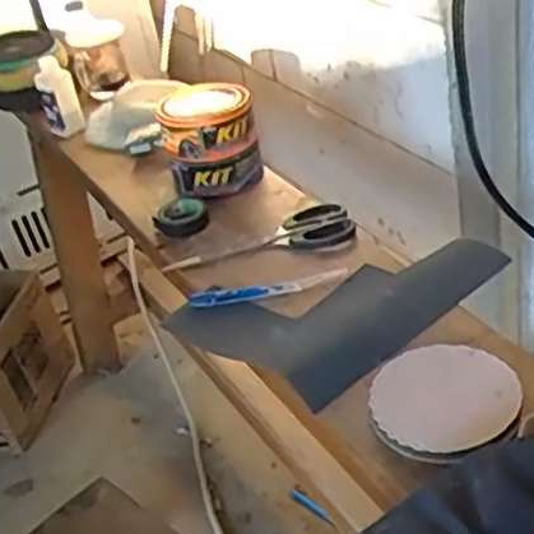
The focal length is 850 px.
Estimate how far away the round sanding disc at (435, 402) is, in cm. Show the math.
Edge pixels: (367, 402), (522, 402)
True size across the line of sight: about 12.4 cm
Apparent size = 522 - 367 = 155 px
Depth = focal length * true size / apparent size = 850 * 12.4 / 155 = 68.0 cm
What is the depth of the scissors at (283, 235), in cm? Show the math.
Edge pixels: (167, 265), (352, 237)
True size across the line of sight: about 20.2 cm
Apparent size = sqrt((352 - 167)^2 + (265 - 237)^2) = 187 px
Depth = focal length * true size / apparent size = 850 * 20.2 / 187 = 91.8 cm
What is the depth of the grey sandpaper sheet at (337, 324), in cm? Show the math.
Edge pixels: (178, 336), (509, 256)
True size across the line of sight: about 32.7 cm
Apparent size = sqrt((509 - 178)^2 + (336 - 256)^2) = 341 px
Depth = focal length * true size / apparent size = 850 * 32.7 / 341 = 81.5 cm
